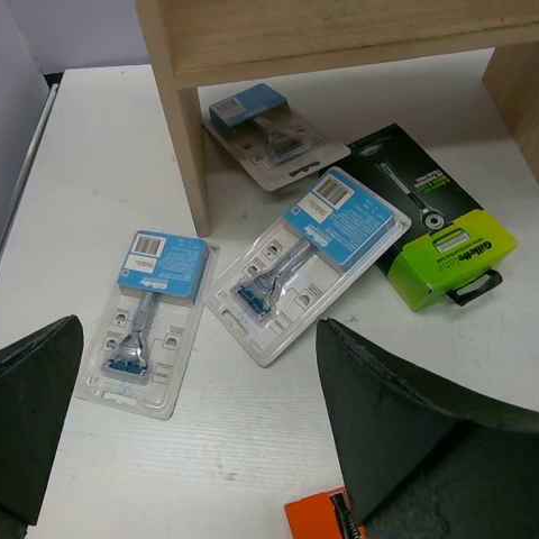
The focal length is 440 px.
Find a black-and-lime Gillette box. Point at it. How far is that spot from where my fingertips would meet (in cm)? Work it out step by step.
Where the fingertips would meet: pixel (200, 325), depth ≈ 14.9 cm
Black-and-lime Gillette box: pixel (448, 253), depth ≈ 40.2 cm
Forward = object depth − fingertip depth = 40.2 − 14.9 = 25.3 cm
Right of the fingertips ≈ 21.9 cm
Down from the fingertips ≈ -3.7 cm
Distance = √(forward² + right² + down²) = √(25.3² + 21.9² + (-3.7)²) = 33.7 cm
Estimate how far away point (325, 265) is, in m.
0.42
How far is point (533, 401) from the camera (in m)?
0.38
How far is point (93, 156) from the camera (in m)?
0.59
